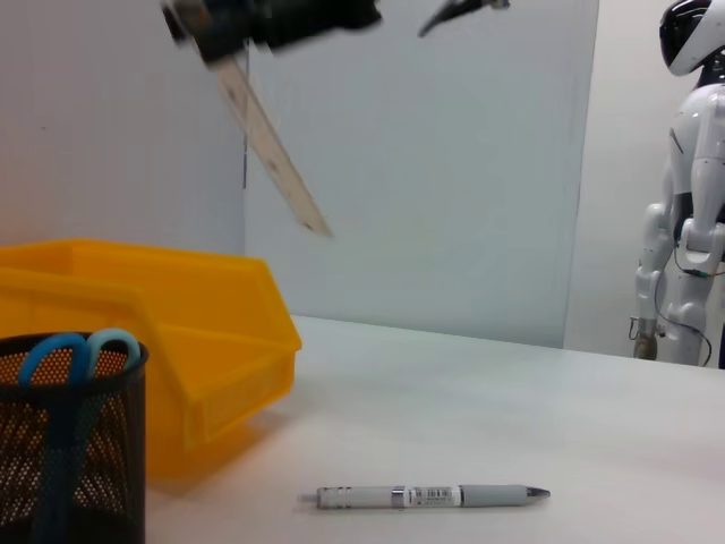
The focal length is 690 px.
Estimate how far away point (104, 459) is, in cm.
30.2
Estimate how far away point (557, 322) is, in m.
0.776
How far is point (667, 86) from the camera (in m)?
2.246
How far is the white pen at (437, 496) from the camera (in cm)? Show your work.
Physical size ≈ 14.8 cm
Edges: (301, 499), (549, 495)
Size in the image = √((549 - 301)² + (499 - 495)²) = 248 px
Depth = focal length · physical size / size in the image = 690 · 14.8 / 248 = 41.2 cm
